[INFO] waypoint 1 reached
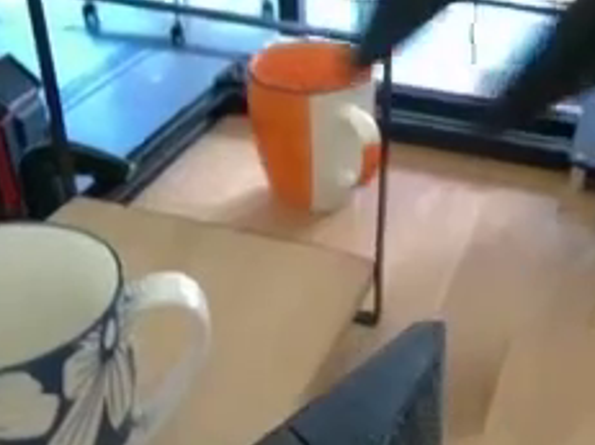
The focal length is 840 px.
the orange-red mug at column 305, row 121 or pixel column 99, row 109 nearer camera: the orange-red mug at column 305, row 121
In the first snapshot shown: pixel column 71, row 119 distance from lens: 2581mm
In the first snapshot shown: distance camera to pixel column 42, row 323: 354mm
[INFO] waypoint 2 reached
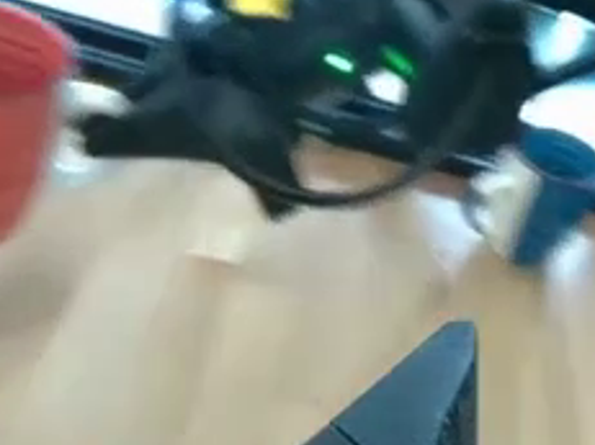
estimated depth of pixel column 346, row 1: 410mm
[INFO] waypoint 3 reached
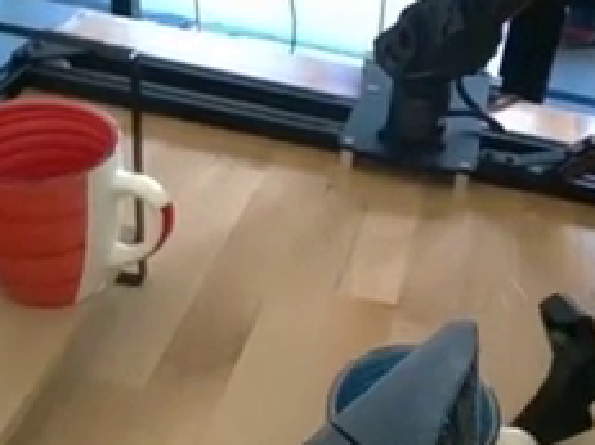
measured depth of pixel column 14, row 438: 523mm
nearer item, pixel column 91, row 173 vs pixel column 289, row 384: pixel column 91, row 173
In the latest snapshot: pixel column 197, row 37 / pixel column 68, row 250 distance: 450mm
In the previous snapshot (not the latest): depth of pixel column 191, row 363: 557mm
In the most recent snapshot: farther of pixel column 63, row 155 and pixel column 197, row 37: pixel column 197, row 37
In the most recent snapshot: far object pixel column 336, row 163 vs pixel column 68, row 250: pixel column 336, row 163
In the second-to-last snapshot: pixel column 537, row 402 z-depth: 583mm
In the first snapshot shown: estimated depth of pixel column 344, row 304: 455mm
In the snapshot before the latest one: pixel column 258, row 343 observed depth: 581mm
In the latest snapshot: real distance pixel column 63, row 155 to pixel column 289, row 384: 199mm
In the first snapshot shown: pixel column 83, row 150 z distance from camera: 622mm
